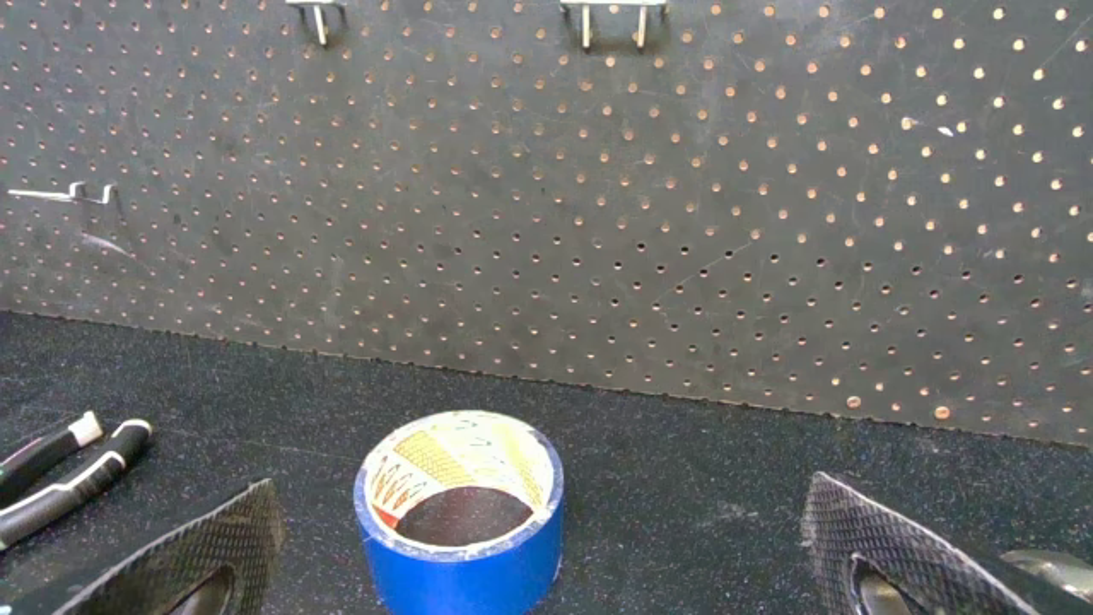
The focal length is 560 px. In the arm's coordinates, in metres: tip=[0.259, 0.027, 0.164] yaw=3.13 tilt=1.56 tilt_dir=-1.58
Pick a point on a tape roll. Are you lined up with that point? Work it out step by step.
Tape roll: pixel (461, 511)
Going straight down, the gripper lands: below the picture
Offset right in the picture ≈ -0.045 m
Offset up in the picture ≈ 0.134 m
Picture right, in the arm's axes = (cos(yaw), sin(yaw)) = (cos(3.13), sin(3.13)) = (-1.000, 0.012)
Picture up, in the arm's axes = (-sin(yaw), cos(yaw)) = (-0.012, -1.000)
Move = offset right × picture right + offset up × picture up = -0.045 × (-1.000, 0.012) + 0.134 × (-0.012, -1.000) = (0.043, -0.135) m
Target = tip + move = (0.259, 0.027) + (0.043, -0.135) = (0.302, -0.108) m
Distance to move = √(0.043² + (-0.135)²) = 0.142 m
Lined up (within 0.02 m)? 0.142 ≥ 0.02, so no
